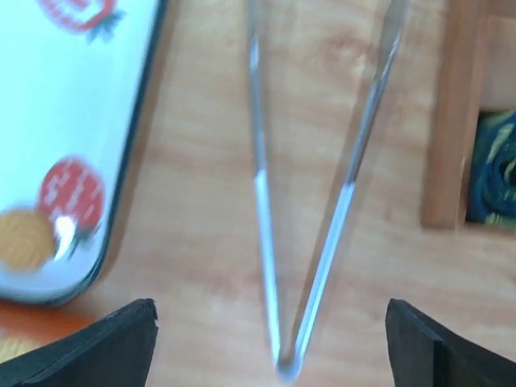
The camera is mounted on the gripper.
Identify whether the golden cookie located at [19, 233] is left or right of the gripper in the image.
left
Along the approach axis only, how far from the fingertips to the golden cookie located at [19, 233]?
roughly 11.7 cm
